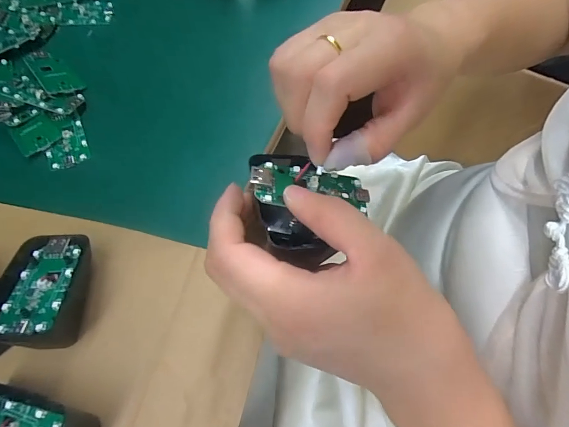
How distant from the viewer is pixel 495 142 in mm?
490

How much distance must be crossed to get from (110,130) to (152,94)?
0.049 meters

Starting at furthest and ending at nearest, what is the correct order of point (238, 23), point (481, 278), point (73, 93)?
1. point (238, 23)
2. point (73, 93)
3. point (481, 278)

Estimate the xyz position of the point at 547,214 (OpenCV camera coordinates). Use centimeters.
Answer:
(16.3, 0.1, 22.3)

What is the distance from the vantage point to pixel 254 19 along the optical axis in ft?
1.212

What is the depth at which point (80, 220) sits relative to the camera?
26.2 cm

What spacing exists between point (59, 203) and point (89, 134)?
6.6cm

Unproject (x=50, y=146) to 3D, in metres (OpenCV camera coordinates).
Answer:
(-0.189, -0.054, 0.292)

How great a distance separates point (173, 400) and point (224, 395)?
3.0 cm

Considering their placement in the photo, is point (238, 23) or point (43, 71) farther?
point (238, 23)

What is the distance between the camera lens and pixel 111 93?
1.064ft

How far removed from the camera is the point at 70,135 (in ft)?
0.979

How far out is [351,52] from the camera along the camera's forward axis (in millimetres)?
163

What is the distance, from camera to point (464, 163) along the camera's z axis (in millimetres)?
511

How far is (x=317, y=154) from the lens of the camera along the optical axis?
0.183m

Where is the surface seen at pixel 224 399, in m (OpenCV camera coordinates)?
(-0.035, 0.109, 0.212)

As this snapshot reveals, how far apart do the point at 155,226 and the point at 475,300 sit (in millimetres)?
236

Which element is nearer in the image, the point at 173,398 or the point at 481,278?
the point at 173,398

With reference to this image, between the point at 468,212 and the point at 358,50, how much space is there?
0.199 m

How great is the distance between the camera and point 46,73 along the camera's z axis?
1.049 feet

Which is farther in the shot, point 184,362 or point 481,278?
point 481,278

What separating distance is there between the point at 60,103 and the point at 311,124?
24.6 cm

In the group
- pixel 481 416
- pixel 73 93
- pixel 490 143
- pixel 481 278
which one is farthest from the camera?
pixel 490 143
